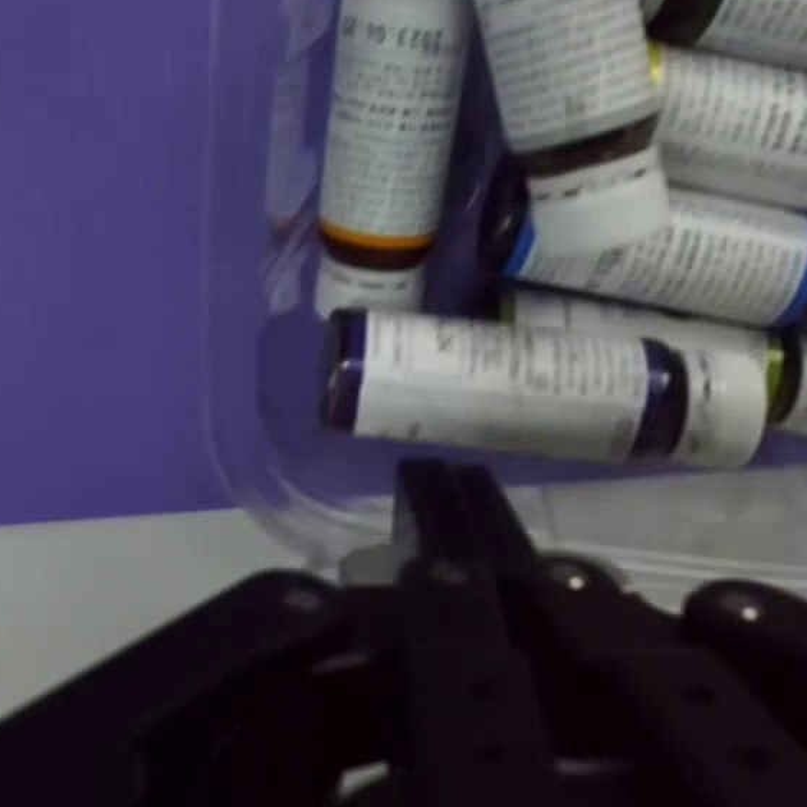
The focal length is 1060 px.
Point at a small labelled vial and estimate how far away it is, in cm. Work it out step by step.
Pixel: (436, 380)
Edge pixels: (325, 371), (765, 412)
Span in pixels = sqrt((765 - 325)^2 + (412 - 371)^2) = 442 px
True span: about 8.2 cm
Depth = focal length * true span / span in pixels = 1060 * 8.2 / 442 = 19.7 cm
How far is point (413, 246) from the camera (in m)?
0.20
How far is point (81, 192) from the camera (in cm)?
22.3
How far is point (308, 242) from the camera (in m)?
0.21
